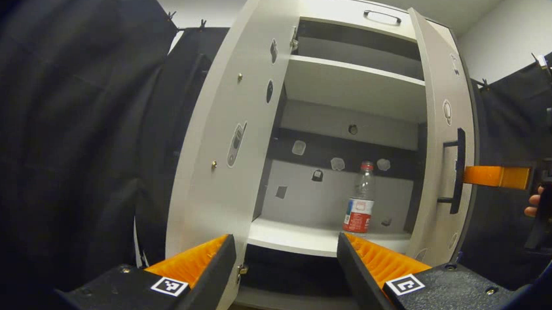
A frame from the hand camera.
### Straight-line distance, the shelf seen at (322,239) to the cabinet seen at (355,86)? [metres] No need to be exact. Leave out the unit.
0.45

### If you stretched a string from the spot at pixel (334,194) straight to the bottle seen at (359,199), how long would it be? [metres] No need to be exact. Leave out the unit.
0.20

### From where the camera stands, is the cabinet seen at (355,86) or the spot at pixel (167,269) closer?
spot at pixel (167,269)

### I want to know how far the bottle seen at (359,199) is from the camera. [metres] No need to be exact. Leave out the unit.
0.44

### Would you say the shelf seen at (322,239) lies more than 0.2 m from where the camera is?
yes

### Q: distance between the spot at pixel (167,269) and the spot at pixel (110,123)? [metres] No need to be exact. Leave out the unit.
0.76

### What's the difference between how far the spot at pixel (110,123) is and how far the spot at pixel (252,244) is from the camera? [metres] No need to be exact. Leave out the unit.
0.21

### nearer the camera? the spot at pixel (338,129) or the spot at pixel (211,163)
spot at pixel (211,163)

